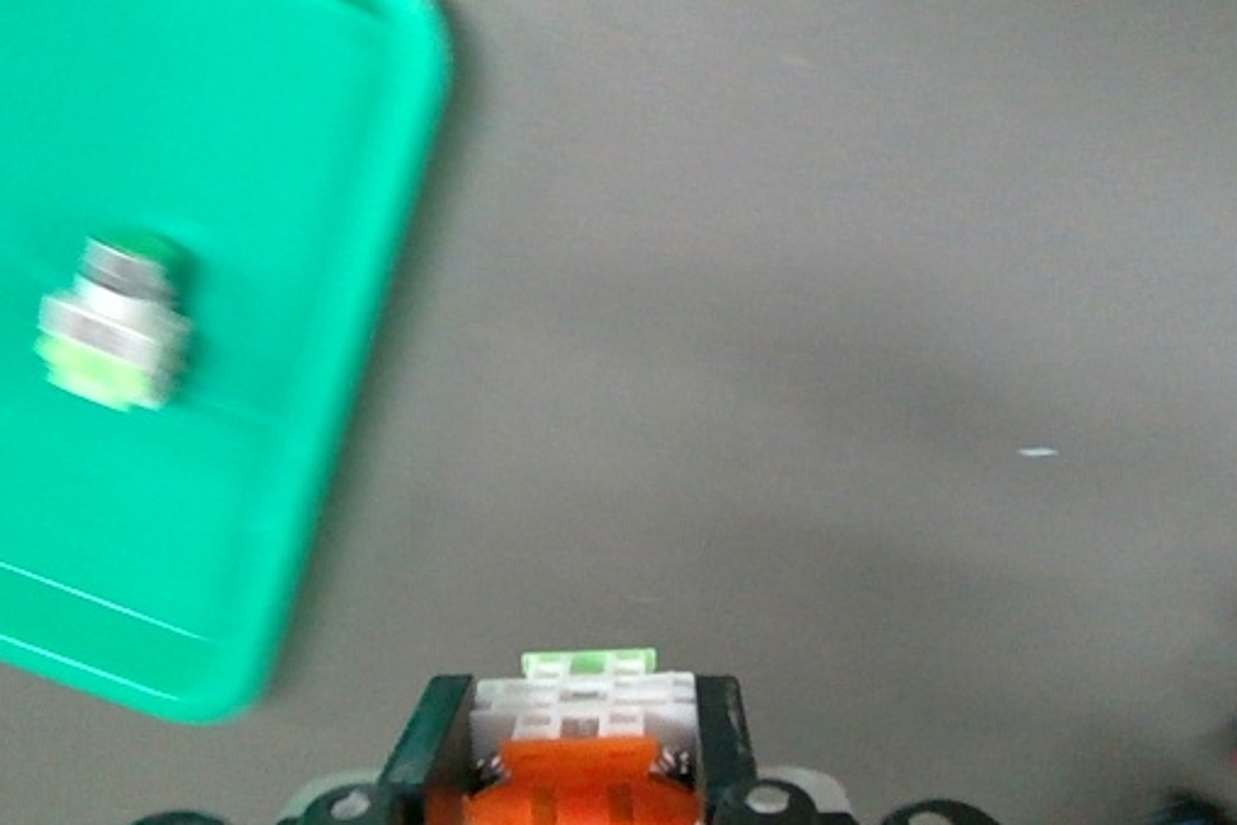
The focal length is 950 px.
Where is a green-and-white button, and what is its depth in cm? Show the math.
Position in the image: (115, 320)
Opposite edges: (111, 407), (118, 246)
Size in pixels = sqrt((118 - 111)^2 + (407 - 246)^2) = 161 px
Physical size: about 6.1 cm
Depth = focal length * physical size / size in pixels = 950 * 6.1 / 161 = 36.0 cm
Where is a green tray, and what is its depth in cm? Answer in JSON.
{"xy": [8, 37], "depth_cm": 33.8}
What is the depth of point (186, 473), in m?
0.396
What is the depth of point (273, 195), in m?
0.352
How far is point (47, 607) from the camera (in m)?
0.414
